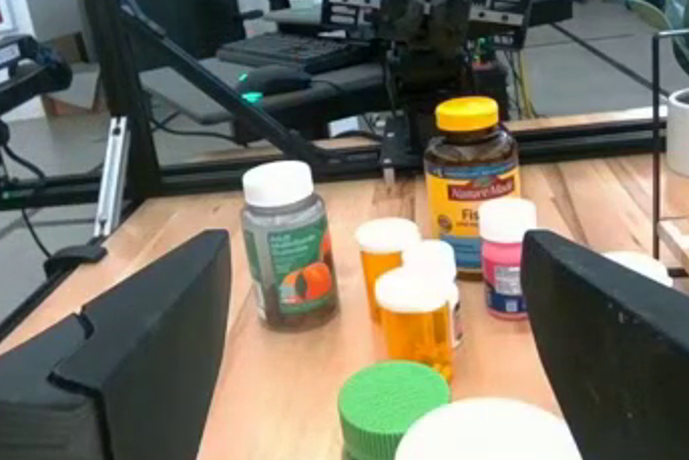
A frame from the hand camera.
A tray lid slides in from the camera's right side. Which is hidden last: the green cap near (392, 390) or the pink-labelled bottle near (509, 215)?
The green cap
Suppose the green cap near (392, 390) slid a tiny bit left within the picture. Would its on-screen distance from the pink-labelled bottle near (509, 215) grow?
Yes
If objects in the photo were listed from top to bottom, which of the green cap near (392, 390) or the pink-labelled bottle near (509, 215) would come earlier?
The pink-labelled bottle
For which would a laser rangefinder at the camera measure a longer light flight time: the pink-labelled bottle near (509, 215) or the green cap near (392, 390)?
The pink-labelled bottle
